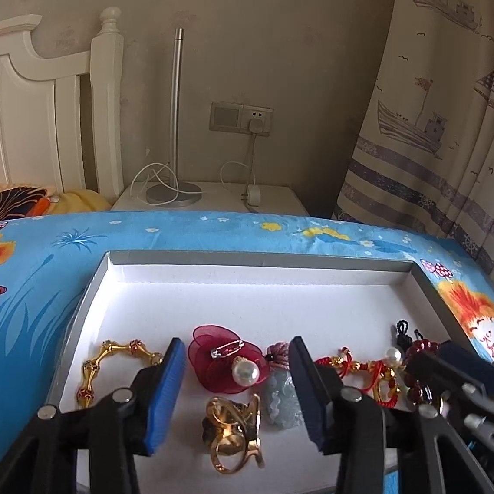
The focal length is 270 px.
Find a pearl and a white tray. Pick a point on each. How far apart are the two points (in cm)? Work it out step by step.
Pearl: at (244, 370), depth ~ 13.0 cm
White tray: at (152, 297), depth ~ 20.2 cm
Gap across the image ~ 7.7 cm
Depth gap = 20.2 - 13.0 = 7.2 cm
Total distance = sqrt(gap across the image**2 + depth gap**2) = sqrt(7.7**2 + 7.2**2) = 10.5 cm
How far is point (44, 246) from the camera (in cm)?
22.9
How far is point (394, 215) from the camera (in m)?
0.518
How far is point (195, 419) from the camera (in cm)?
13.7
